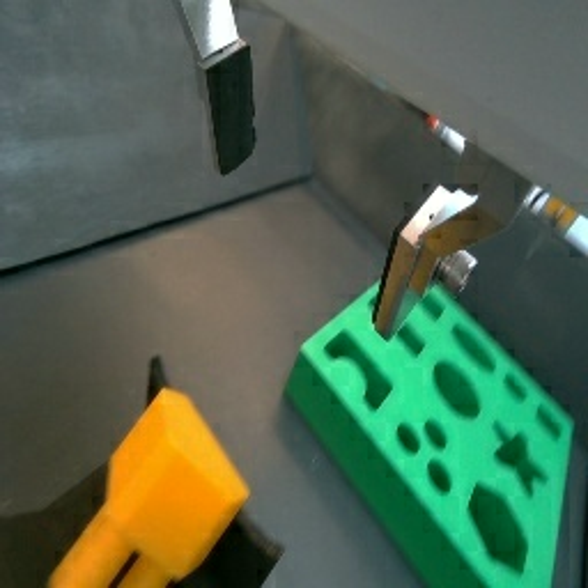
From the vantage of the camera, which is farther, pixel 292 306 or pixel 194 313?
pixel 292 306

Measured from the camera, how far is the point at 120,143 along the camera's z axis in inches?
15.22

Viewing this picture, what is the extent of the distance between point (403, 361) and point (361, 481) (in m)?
0.099

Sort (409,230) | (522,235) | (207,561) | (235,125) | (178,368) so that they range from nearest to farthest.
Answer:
(409,230) → (235,125) → (207,561) → (178,368) → (522,235)

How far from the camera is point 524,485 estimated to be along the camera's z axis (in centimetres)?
33.3

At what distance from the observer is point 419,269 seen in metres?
0.115

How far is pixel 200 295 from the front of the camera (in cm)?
38.3

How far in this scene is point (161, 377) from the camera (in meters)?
0.234

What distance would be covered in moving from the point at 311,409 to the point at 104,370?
180mm

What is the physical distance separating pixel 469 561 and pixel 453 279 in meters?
0.226

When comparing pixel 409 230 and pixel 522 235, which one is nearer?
pixel 409 230

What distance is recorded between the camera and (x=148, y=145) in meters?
0.409

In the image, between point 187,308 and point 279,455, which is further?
point 187,308

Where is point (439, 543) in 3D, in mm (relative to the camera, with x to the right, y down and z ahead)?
(116, 142, 269)

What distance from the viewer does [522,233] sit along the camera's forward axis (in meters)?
0.468

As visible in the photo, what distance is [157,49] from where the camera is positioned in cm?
42.6

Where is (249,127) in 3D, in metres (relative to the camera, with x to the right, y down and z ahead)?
(-0.017, -0.055, 0.158)

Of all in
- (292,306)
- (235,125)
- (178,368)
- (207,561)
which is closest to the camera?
(235,125)

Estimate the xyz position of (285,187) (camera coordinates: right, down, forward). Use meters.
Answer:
(-0.002, -0.129, 0.577)

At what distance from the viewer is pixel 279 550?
7.63 inches

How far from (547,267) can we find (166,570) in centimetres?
50.2

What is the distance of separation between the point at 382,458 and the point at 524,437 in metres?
0.175

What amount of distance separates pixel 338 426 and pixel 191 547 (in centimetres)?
16.3
